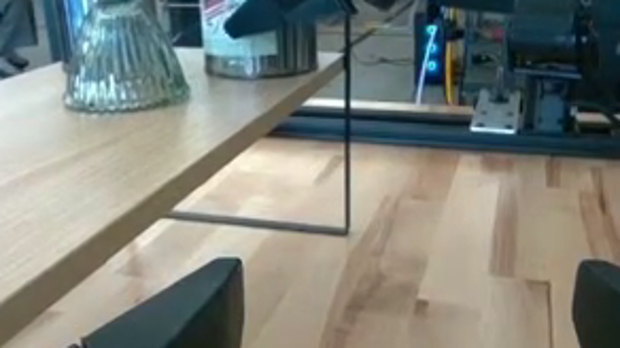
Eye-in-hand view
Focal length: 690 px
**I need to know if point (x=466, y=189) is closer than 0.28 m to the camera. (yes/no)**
No

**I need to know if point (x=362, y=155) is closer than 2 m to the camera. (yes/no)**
Yes

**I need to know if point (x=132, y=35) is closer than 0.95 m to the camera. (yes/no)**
Yes

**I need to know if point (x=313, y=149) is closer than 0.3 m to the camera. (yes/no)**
No

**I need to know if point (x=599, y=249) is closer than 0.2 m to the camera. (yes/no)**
No

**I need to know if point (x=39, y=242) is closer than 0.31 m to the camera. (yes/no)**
Yes

